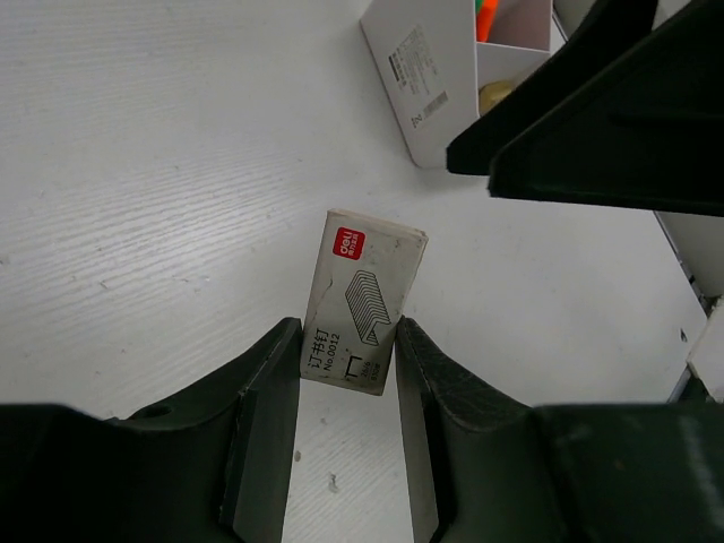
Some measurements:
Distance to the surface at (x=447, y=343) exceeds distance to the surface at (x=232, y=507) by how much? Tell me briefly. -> Approximately 25.7 cm.
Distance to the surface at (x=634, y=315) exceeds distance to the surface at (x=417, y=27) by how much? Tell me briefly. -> Approximately 16.3 cm.
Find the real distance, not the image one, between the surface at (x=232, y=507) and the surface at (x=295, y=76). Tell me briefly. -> About 30.8 cm.
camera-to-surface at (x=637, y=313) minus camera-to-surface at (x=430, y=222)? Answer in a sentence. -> It's 13.7 cm deeper.
